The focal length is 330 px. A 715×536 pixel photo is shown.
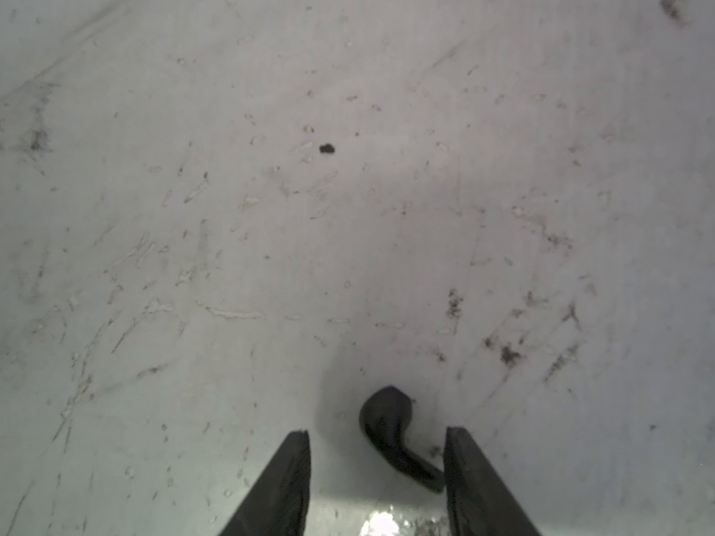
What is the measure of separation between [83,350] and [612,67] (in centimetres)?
19.3

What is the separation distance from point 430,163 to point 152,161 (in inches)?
3.73

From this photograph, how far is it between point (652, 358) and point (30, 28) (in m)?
0.23

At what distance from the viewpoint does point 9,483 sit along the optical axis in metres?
0.12

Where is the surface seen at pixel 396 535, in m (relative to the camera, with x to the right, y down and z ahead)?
(0.012, 0.077, 0.105)

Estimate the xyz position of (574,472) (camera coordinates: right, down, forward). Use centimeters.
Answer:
(6.5, 5.6, 9.8)

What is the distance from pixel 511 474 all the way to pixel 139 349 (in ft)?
0.41

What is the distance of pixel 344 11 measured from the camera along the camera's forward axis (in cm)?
10.8

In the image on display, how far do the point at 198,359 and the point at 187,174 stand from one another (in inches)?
2.29

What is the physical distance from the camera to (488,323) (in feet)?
0.33

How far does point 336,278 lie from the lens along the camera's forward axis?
10.8 cm

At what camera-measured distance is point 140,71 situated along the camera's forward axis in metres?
0.12

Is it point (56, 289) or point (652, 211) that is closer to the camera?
point (652, 211)

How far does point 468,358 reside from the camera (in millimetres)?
102

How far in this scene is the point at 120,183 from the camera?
0.12m

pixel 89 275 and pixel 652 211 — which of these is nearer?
pixel 652 211

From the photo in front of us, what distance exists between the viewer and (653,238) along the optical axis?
0.10 metres

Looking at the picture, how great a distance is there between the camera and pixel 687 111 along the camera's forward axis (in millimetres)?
93

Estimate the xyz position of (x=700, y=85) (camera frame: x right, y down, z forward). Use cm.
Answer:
(10.2, -5.1, 9.3)

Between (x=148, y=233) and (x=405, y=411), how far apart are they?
10.2cm
